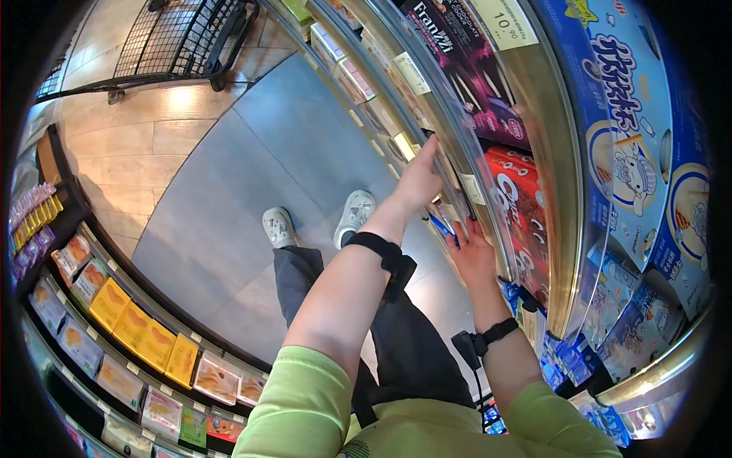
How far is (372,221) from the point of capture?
0.963 feet

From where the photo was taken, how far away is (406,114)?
0.44 meters

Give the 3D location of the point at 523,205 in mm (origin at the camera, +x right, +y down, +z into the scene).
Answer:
(205, -35, 258)

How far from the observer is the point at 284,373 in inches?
6.74

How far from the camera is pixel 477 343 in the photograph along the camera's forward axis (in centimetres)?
31.4

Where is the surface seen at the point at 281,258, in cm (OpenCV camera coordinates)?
(-30.7, 9.3, 79.8)

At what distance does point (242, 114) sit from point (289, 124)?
0.654ft

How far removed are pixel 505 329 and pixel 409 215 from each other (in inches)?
9.81

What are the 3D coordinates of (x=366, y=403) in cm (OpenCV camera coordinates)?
(-0.2, 30.4, 33.6)

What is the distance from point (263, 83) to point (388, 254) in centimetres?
83.1

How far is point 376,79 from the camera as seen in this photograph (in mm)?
418

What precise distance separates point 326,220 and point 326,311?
804mm

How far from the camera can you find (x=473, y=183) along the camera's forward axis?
35.3cm

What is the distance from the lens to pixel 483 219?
1.374 feet

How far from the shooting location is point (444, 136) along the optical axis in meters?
0.33

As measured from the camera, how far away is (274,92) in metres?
0.72
